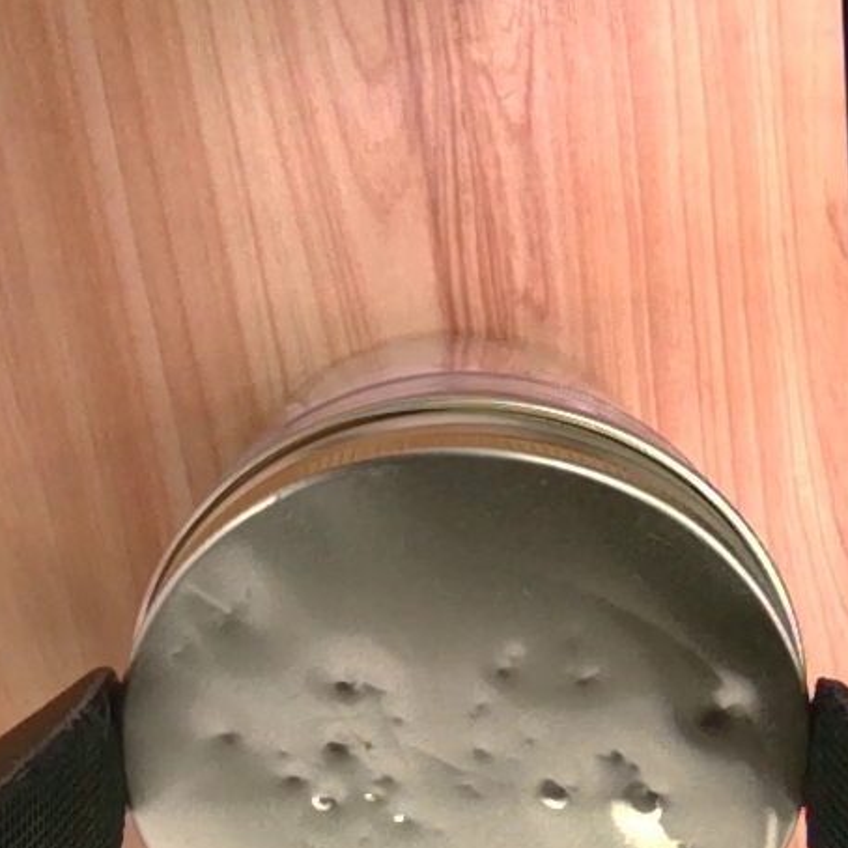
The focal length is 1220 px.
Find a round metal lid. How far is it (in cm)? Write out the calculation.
Location: (466, 736)
Edge pixels: (126, 738), (804, 738)
Span in the image = 804 - 126 = 678 px
True span ~ 7.5 cm
Distance = focal length * true span / span in the image = 1220 * 7.5 / 678 = 13.5 cm
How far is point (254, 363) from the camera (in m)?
0.201
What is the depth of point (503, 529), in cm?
12.5
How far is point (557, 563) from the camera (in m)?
0.126
